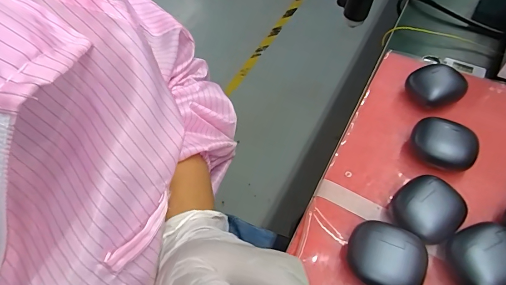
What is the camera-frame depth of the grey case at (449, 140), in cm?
31.8
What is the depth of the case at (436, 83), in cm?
35.9
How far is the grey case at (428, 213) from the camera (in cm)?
28.0
